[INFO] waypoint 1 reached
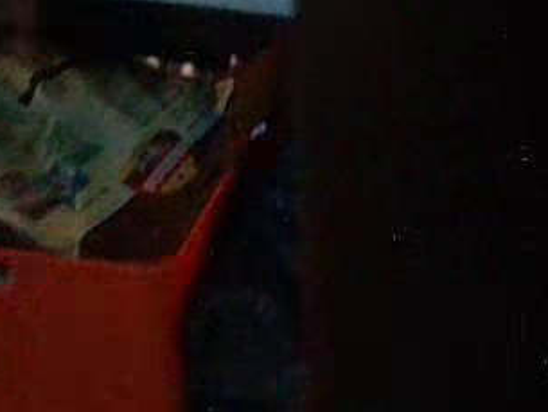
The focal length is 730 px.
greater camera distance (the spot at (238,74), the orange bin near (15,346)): the spot at (238,74)
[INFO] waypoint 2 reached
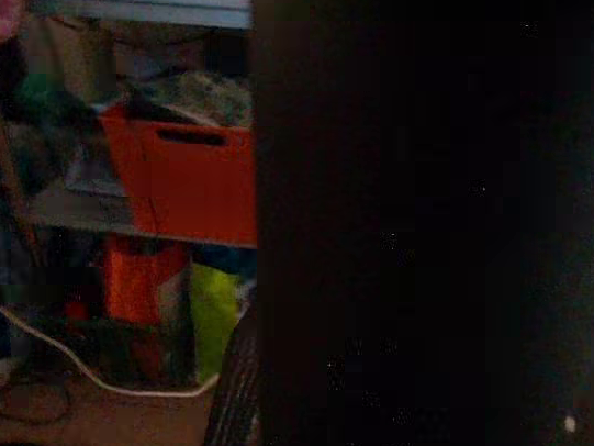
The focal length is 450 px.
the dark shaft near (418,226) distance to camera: 4.5cm
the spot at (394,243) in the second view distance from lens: 4.6cm
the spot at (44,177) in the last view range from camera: 84.6cm
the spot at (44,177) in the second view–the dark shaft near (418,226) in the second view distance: 94.1cm
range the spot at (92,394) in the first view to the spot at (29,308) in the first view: 6.7cm
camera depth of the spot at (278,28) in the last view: 3.9cm
